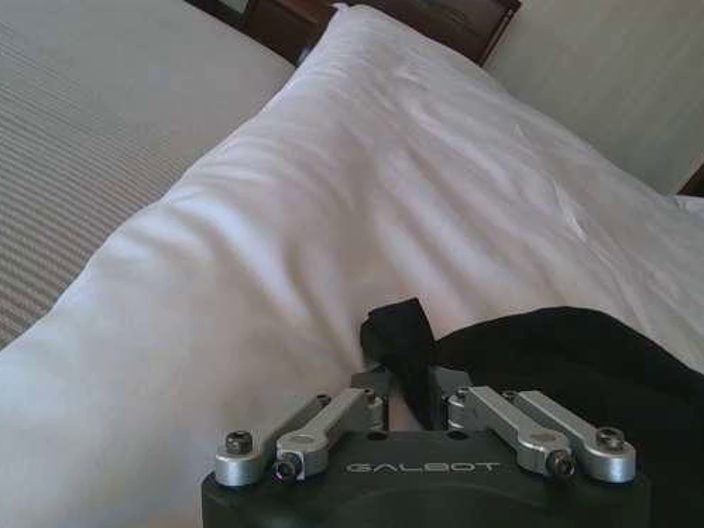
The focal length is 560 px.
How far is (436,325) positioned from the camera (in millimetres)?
270

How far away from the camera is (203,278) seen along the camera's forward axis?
0.22m

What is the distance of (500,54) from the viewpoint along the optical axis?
3.12m

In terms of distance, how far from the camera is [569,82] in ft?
10.33

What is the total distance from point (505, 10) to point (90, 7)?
2.19 meters

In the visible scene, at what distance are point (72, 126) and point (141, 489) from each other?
0.55 metres

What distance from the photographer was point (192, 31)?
1085mm

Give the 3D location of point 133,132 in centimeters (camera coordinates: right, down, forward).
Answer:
(-24.9, -15.1, 64.4)

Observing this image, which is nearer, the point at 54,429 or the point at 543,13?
the point at 54,429

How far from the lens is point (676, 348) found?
0.37m

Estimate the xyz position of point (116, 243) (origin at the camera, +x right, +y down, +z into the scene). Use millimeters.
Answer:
(-105, -9, 254)

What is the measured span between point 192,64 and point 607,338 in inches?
33.02

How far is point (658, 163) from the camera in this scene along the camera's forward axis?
331.3 centimetres

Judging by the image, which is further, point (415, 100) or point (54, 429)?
point (415, 100)

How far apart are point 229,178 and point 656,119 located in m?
3.54

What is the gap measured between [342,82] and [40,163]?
0.30 m

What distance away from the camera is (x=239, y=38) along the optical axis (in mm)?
1220

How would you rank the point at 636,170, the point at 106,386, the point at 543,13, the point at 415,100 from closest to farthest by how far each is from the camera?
the point at 106,386, the point at 415,100, the point at 543,13, the point at 636,170

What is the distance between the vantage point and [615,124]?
10.611ft

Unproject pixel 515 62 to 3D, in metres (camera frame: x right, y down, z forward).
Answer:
(0.942, -1.154, 3.129)

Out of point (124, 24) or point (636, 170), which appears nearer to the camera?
point (124, 24)

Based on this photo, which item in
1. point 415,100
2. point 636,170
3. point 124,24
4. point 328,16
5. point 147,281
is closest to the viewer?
point 147,281

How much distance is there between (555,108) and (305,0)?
2.35 meters
